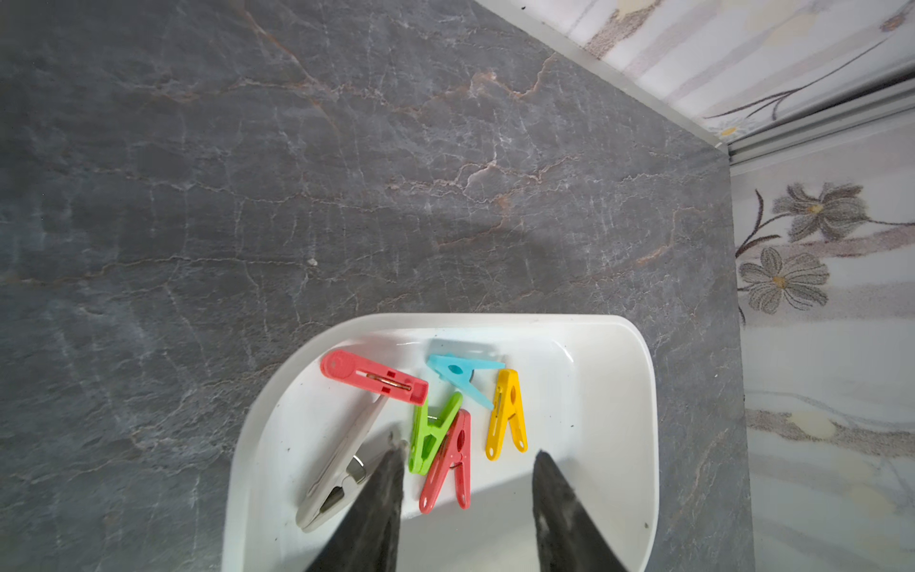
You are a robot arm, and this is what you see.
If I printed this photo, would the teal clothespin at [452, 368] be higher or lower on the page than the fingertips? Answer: In the photo, the teal clothespin at [452, 368] appears higher than the fingertips.
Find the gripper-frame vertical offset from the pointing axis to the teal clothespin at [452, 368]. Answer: The gripper should go 4.8 centimetres down.
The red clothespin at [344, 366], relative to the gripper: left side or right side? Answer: Left, I think.
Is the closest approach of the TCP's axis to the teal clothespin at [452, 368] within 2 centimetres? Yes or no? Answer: no
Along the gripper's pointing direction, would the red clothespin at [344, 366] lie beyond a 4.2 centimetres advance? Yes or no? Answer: yes
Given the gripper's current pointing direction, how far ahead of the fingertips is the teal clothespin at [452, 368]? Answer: 9.5 centimetres or so.
